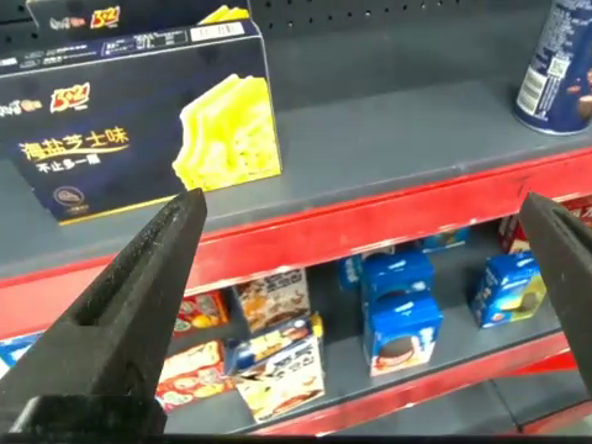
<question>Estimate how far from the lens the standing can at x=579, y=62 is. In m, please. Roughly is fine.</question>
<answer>About 0.28 m.</answer>
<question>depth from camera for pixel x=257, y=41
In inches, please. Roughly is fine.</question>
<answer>About 9 in from the camera.</answer>
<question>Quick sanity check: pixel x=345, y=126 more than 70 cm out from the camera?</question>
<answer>No.</answer>
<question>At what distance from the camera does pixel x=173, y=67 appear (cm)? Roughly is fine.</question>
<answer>The depth is 24 cm.</answer>
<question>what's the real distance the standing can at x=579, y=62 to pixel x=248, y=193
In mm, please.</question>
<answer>I'd say 259 mm.</answer>
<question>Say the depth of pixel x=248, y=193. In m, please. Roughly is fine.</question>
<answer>That's 0.29 m.</answer>
